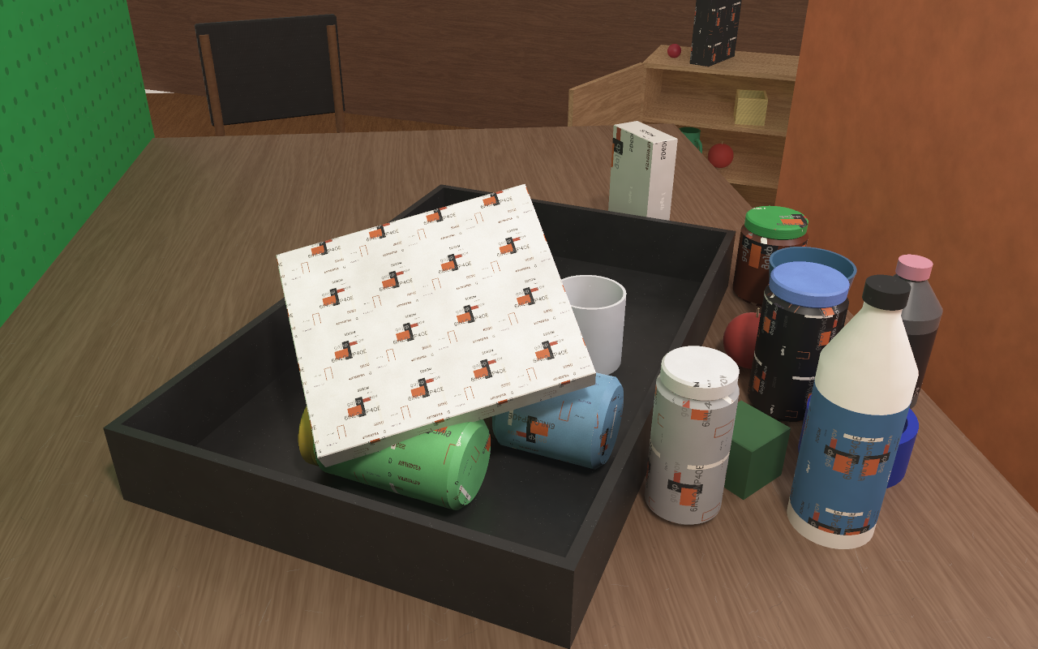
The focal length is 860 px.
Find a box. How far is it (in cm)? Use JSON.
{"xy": [430, 324], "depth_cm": 70.9}
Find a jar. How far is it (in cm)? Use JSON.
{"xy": [764, 242], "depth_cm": 99.2}
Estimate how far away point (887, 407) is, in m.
0.617
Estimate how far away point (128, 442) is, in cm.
68.7
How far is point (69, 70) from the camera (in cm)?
121.2
